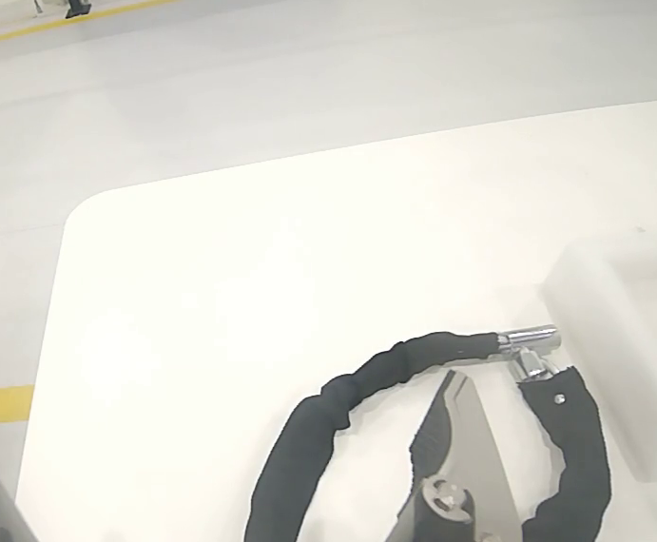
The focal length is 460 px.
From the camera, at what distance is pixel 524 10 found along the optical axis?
7.601 ft

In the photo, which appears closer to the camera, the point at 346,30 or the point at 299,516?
the point at 299,516

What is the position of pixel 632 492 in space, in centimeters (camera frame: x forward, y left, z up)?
(29.7, -18.5, -13.3)

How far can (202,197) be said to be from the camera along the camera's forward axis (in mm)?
489

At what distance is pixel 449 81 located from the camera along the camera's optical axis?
1.954m

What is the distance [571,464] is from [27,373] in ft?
3.960

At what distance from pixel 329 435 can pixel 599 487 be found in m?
0.154

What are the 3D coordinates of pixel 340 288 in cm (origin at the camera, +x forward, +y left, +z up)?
(40.6, -1.0, -1.5)

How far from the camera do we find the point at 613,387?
33.7 centimetres

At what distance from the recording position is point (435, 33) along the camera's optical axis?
7.205 ft

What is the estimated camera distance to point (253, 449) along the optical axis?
0.303m

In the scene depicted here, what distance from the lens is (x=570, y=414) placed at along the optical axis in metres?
0.314

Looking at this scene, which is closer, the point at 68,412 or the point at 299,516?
the point at 299,516

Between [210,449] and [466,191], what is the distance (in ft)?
1.124

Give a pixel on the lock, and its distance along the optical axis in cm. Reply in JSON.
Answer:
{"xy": [578, 427], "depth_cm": 30.6}

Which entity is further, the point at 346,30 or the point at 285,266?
the point at 346,30

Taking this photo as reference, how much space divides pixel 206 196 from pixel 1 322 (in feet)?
3.499

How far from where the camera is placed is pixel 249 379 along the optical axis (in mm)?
342
